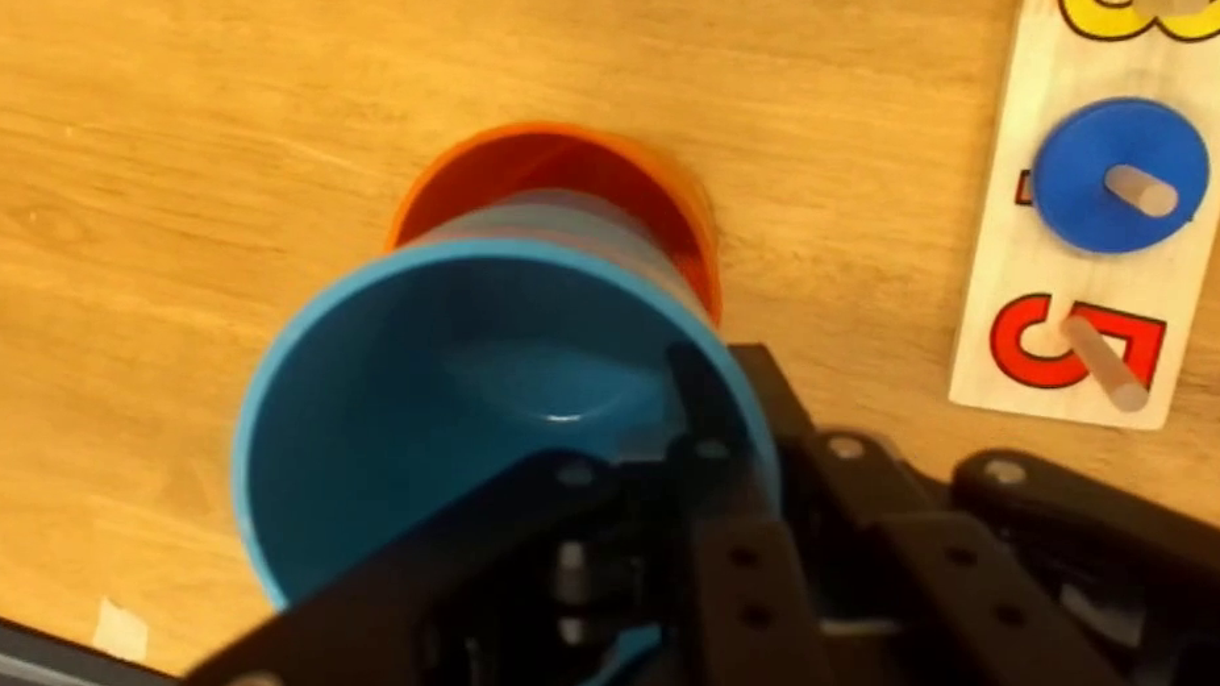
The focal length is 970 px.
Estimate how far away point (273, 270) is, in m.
0.32
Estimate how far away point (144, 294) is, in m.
0.34
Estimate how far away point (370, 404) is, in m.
0.18
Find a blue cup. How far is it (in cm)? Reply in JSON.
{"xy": [471, 357], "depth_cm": 21.2}
